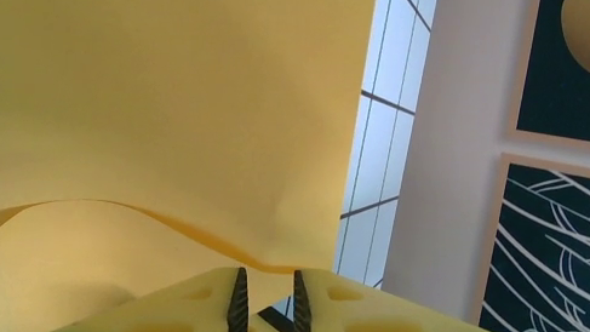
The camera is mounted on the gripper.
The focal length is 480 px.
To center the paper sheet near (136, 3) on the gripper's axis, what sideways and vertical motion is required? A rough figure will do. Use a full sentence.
To line the gripper up with the paper sheet near (136, 3) in its own frame, it should move 42 millimetres to the left and 37 millimetres up.

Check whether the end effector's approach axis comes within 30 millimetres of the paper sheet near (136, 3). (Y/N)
N.

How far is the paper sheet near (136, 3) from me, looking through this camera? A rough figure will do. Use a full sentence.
The z-distance from the camera to the paper sheet near (136, 3) is 152 millimetres.

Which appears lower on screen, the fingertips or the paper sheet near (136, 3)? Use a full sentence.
In the camera image, the fingertips appear lower than the paper sheet near (136, 3).

